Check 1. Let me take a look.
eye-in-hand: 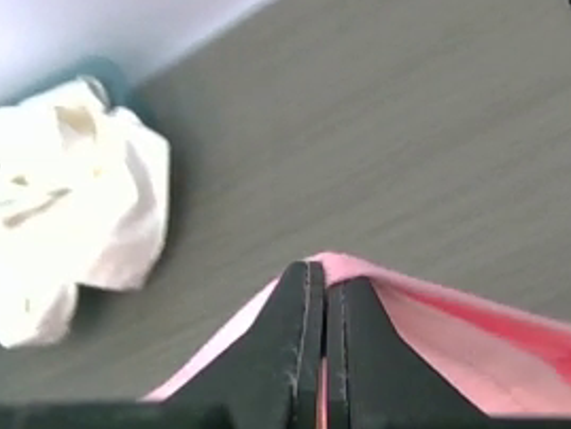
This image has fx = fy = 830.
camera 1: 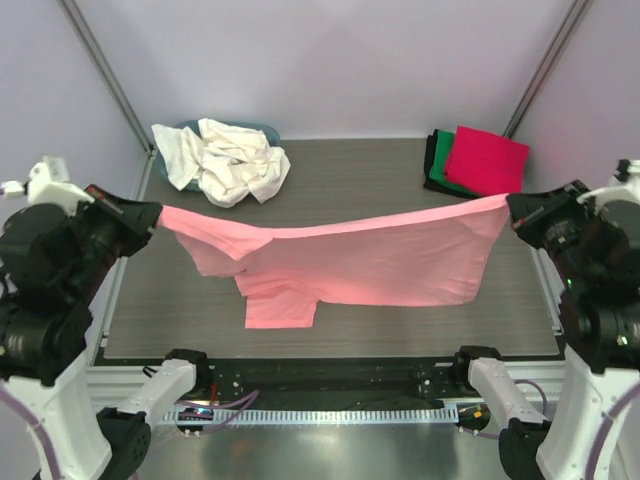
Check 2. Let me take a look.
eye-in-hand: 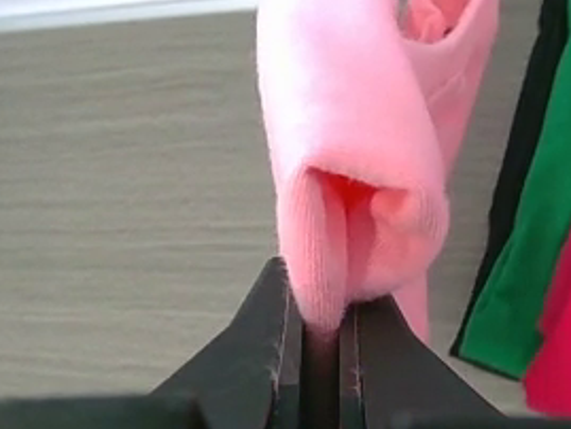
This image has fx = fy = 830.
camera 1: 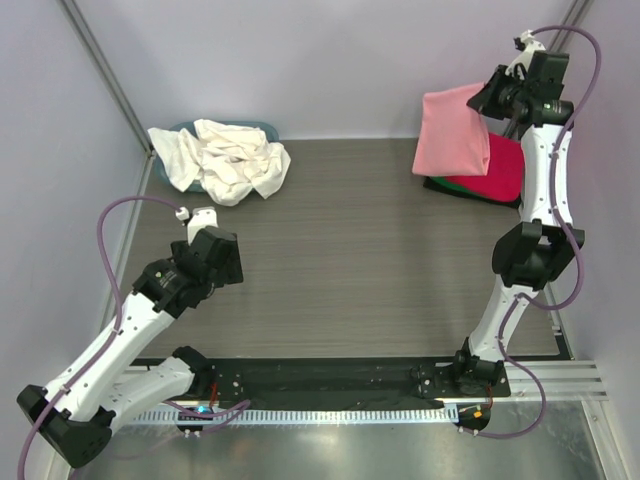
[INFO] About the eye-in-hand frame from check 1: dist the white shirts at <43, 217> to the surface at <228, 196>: 18.0cm
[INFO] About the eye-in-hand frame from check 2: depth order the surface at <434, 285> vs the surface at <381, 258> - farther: the surface at <434, 285>
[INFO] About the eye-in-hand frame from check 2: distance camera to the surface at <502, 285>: 39.9cm
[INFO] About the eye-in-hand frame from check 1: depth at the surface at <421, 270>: 65.6cm
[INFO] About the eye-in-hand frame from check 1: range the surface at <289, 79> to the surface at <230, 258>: 18.4cm
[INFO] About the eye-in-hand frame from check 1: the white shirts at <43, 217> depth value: 82.7cm
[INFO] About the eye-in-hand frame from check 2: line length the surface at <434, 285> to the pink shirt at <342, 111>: 36.1cm
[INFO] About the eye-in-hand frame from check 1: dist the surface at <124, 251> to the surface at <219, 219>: 9.5cm
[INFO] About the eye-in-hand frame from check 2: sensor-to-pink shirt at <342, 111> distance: 11.6cm
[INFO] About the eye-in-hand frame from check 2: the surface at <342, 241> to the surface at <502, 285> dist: 30.3cm
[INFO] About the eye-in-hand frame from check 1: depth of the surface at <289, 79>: 81.9cm
